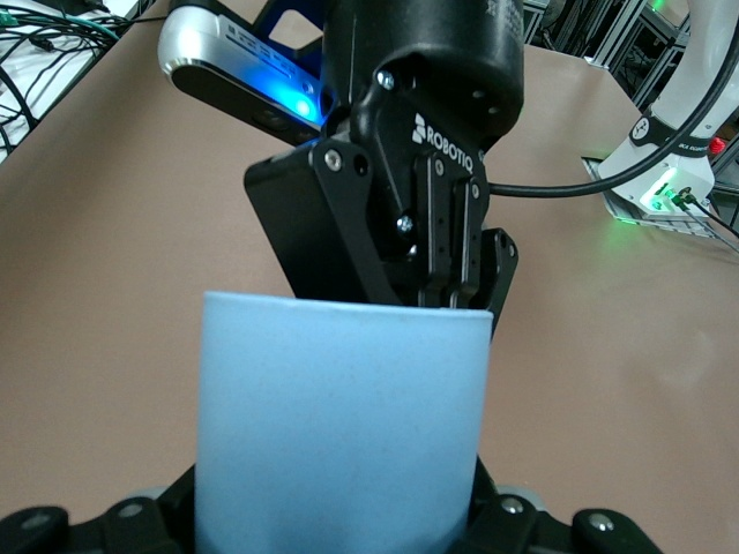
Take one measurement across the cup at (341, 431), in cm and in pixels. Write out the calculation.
Real size ≈ 7.0 cm
Edges: (197, 422), (479, 440)
Size in pixels = √((479 − 197)² + (440 − 422)²) = 283 px
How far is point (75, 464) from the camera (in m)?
0.369
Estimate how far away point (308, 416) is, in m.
0.095
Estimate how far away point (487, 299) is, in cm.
19.2
